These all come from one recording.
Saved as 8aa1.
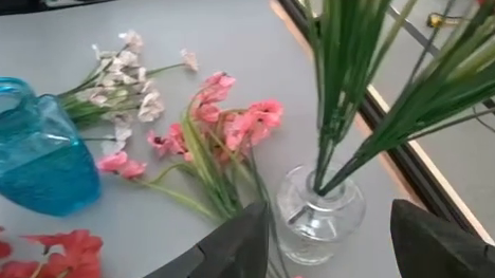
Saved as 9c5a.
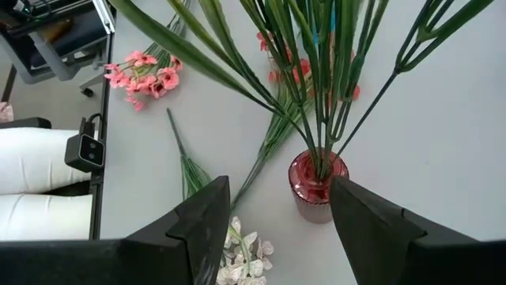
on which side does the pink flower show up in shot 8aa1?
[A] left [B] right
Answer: A
